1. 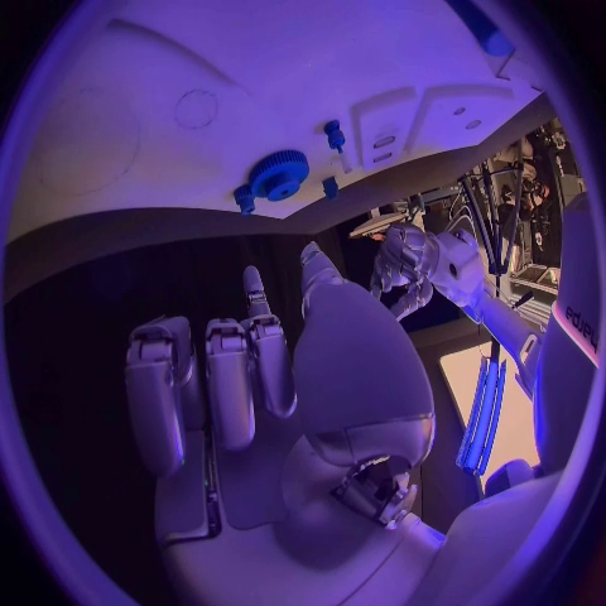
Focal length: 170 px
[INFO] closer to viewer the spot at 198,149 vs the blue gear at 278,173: spot at 198,149
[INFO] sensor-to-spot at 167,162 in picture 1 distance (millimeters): 75
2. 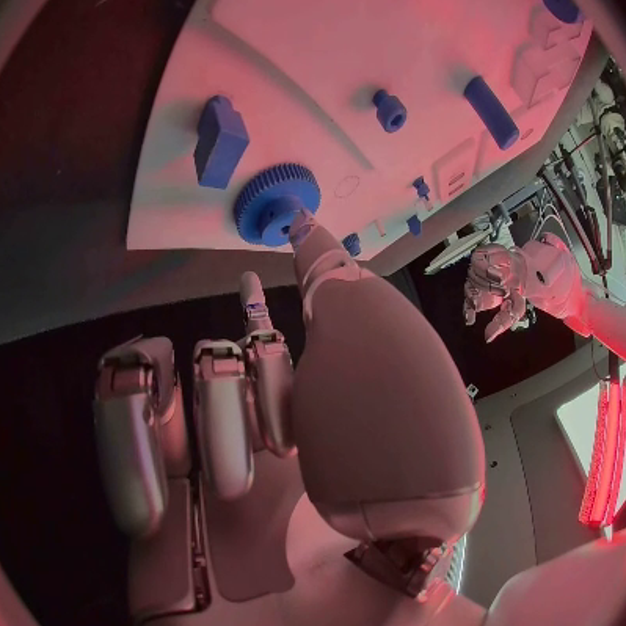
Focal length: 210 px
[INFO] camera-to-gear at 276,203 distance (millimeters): 120
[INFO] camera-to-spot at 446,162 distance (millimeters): 172
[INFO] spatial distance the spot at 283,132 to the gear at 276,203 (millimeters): 34
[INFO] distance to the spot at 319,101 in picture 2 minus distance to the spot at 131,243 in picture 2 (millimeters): -27
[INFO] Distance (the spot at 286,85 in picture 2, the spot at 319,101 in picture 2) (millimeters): 16
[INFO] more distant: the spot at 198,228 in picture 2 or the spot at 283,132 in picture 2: spot at 198,228 in picture 2
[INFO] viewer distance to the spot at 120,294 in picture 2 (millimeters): 134
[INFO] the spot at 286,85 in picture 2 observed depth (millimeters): 71
